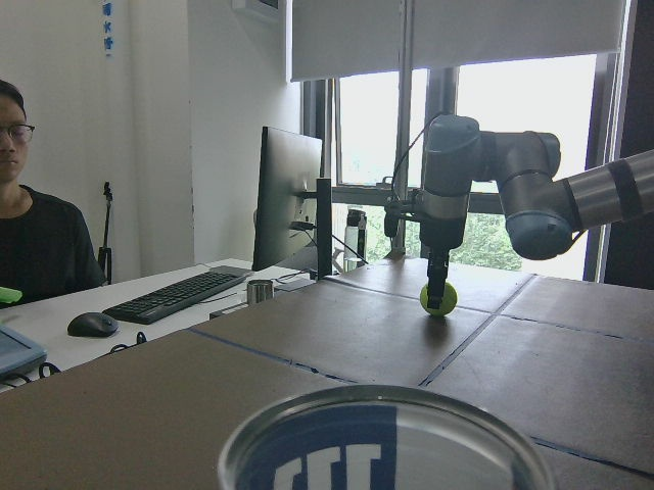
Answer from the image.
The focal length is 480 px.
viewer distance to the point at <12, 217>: 1250 millimeters
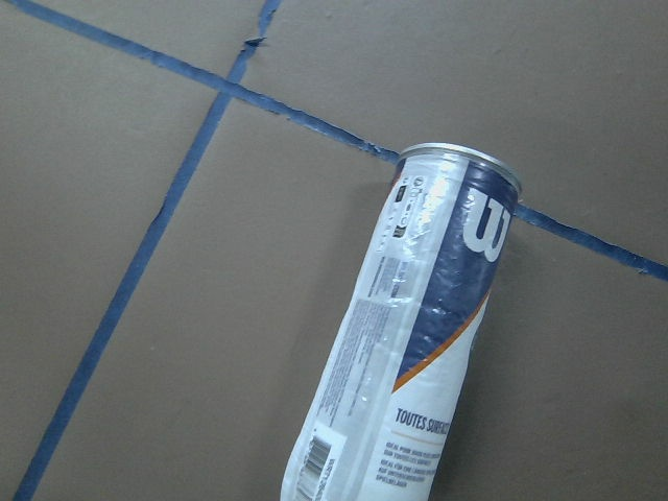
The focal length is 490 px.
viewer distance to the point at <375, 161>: 335 millimeters
